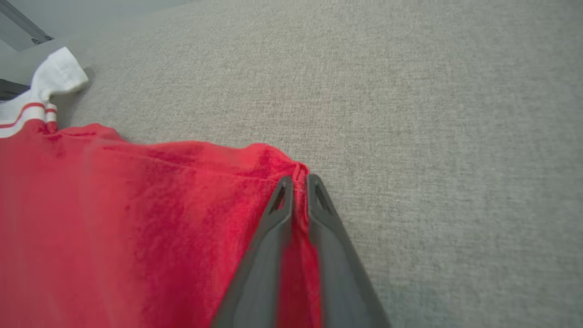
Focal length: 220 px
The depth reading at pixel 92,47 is 241 millimetres.
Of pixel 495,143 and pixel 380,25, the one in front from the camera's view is pixel 495,143.
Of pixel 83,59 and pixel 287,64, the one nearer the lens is pixel 287,64.
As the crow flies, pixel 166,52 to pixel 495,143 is 237 millimetres.
